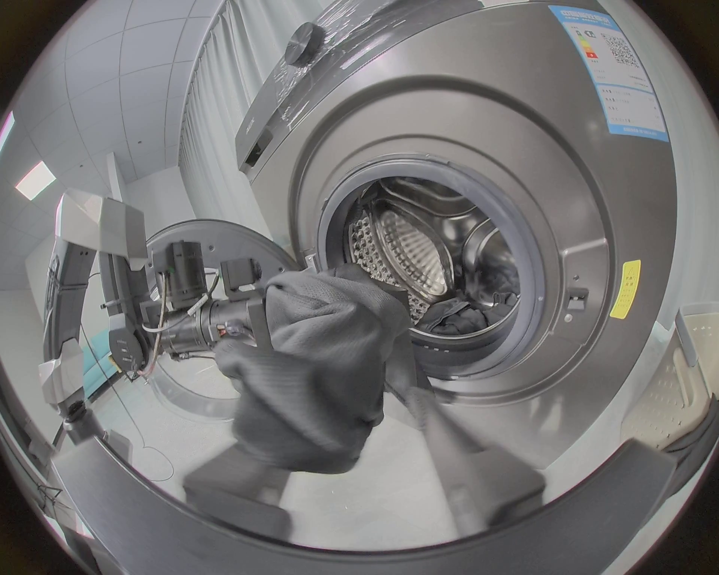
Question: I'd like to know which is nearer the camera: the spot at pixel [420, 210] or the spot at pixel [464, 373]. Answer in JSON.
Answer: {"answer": "spot at pixel [464, 373]"}

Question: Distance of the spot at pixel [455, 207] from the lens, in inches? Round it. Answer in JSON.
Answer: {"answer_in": 16}

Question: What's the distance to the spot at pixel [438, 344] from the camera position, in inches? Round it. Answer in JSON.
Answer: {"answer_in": 13}

